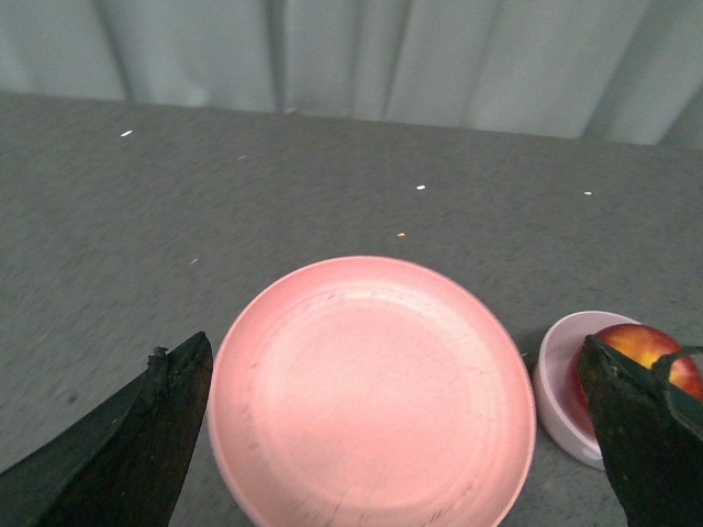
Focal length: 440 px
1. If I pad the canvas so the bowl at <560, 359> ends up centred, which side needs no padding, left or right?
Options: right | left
left
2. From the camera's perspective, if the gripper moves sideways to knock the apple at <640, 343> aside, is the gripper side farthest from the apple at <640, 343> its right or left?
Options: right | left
left
